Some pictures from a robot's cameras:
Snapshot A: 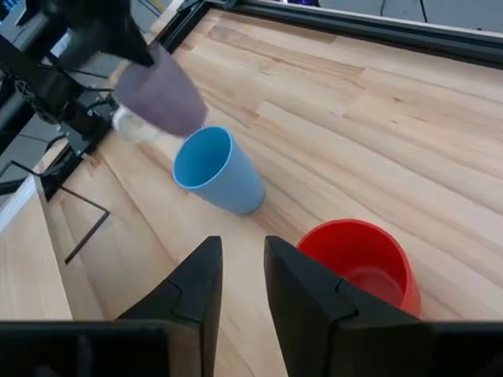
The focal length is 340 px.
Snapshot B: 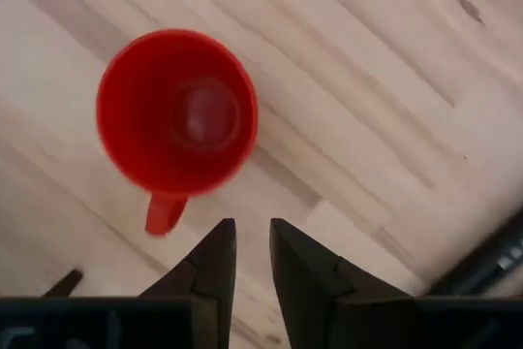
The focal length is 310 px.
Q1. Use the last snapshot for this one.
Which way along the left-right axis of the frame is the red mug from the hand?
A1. left

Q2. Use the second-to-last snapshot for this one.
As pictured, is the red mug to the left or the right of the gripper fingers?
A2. right

